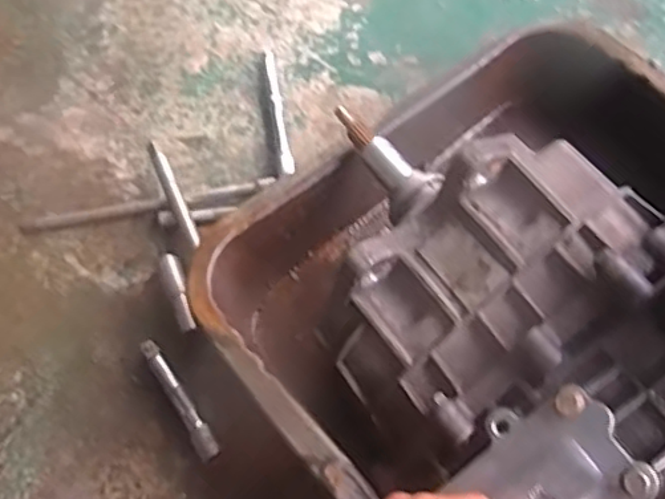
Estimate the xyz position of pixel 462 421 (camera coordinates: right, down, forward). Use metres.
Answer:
(0.078, 0.103, 0.443)

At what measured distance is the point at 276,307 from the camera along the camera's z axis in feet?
2.190

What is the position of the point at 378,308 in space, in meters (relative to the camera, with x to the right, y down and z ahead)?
(0.032, 0.040, 0.500)

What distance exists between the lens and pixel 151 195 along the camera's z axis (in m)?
0.736

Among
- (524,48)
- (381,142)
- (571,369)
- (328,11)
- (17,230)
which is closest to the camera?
(571,369)

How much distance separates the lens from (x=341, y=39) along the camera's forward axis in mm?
833

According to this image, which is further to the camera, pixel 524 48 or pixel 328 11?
pixel 328 11

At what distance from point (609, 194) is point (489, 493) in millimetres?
202

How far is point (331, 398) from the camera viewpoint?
1.998 ft

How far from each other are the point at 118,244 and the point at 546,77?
1.415 feet

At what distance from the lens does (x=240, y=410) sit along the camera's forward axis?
63.0 cm

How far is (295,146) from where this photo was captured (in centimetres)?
76.3

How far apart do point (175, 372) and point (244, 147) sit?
0.782 ft

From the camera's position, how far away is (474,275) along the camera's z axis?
481mm

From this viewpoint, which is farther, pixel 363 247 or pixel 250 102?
pixel 250 102

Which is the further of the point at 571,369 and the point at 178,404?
the point at 178,404

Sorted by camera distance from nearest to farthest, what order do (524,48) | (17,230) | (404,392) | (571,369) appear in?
1. (571,369)
2. (404,392)
3. (524,48)
4. (17,230)

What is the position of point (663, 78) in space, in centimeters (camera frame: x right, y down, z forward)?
(28.3, -14.6, 62.0)

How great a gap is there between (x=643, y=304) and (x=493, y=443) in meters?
0.121

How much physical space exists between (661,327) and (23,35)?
0.785 meters

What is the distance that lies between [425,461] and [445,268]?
0.423ft

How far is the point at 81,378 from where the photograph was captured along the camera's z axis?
2.191ft

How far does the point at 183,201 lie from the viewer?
2.376 feet
